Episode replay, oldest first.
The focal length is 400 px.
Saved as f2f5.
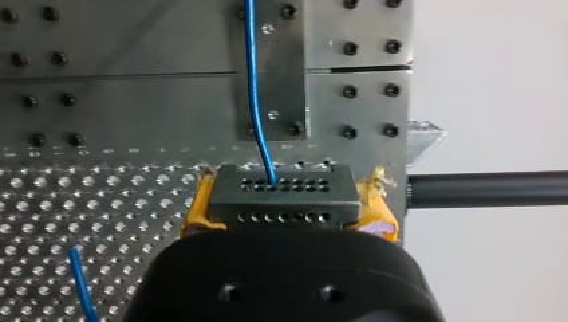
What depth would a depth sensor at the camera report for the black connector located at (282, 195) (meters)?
0.118 m
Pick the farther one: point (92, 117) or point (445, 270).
point (445, 270)
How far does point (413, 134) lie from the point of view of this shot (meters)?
0.320 m
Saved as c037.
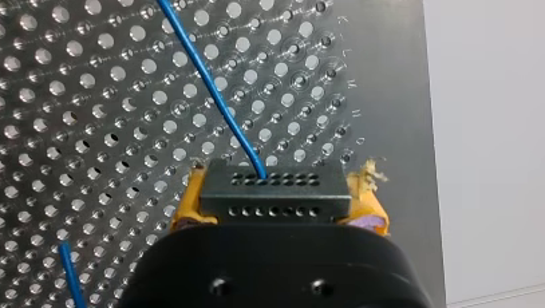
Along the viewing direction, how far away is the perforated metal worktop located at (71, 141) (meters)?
0.269 m
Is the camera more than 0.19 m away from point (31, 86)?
yes
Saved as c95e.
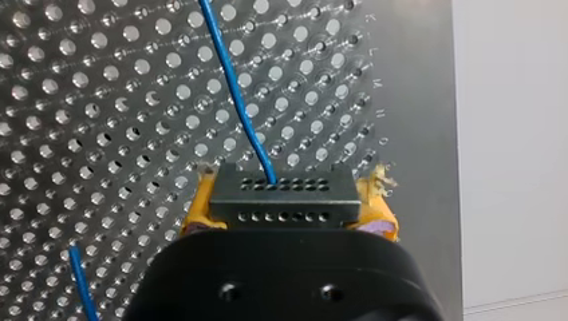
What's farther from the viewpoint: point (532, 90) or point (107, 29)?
point (532, 90)
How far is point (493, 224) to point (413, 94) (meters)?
0.529 m
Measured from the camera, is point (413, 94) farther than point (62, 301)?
no
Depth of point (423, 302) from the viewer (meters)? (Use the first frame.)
0.072 m
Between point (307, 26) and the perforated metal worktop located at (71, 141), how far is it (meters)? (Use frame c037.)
0.172 m
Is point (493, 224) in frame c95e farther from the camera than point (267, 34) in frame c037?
yes
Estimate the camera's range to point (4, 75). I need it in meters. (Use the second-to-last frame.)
0.252 m
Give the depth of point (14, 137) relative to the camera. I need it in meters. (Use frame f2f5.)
0.317 m
